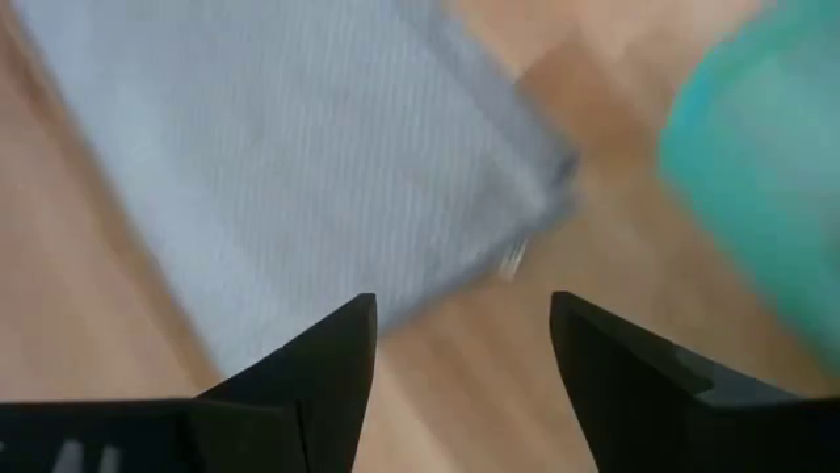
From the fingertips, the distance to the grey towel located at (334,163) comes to 13.8 cm.
